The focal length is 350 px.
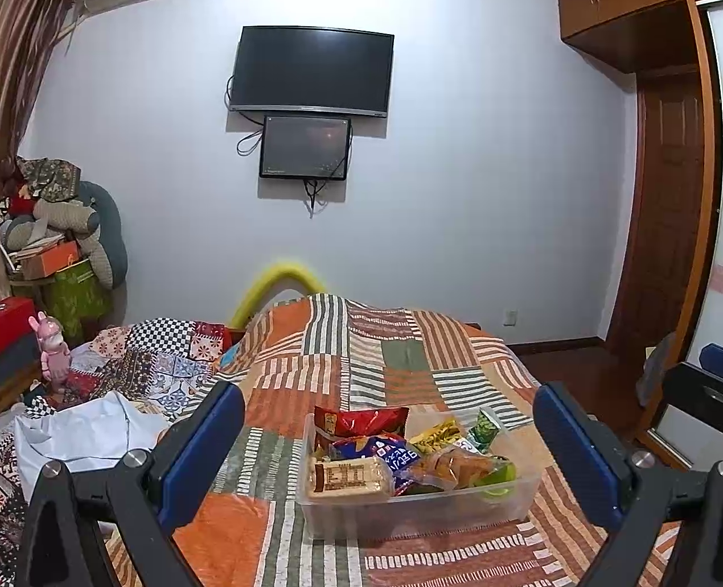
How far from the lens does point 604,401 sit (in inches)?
59.13

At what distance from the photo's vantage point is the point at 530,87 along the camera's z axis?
5.033 feet

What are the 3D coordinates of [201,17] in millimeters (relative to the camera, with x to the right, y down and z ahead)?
(-836, -1350, 1198)

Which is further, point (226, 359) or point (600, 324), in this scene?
point (600, 324)

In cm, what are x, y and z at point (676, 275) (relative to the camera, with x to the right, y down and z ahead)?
(181.7, -9.2, 141.5)

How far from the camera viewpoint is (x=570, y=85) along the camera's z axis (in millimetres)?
1551

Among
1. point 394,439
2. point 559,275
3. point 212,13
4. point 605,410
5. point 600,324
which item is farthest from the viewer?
point 600,324

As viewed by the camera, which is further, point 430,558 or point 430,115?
point 430,115

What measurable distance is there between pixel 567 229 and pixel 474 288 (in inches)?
28.42

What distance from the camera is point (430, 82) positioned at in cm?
147.6

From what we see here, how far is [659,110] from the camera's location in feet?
4.502

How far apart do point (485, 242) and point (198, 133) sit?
1560mm

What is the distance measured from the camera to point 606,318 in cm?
203.5

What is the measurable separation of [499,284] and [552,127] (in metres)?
0.989

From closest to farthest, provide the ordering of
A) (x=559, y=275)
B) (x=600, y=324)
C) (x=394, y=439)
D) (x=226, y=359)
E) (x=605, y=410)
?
(x=394, y=439) → (x=226, y=359) → (x=605, y=410) → (x=559, y=275) → (x=600, y=324)

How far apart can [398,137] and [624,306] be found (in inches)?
71.85

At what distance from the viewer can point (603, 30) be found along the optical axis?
1.147 metres

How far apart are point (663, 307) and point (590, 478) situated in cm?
227.1

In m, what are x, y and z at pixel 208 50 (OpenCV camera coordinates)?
(-0.769, -1.157, 1.270)

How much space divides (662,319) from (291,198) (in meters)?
2.211

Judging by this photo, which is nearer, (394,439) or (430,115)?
(394,439)

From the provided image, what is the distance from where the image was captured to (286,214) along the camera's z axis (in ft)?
5.202

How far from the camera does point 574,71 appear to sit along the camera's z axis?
1.525 m
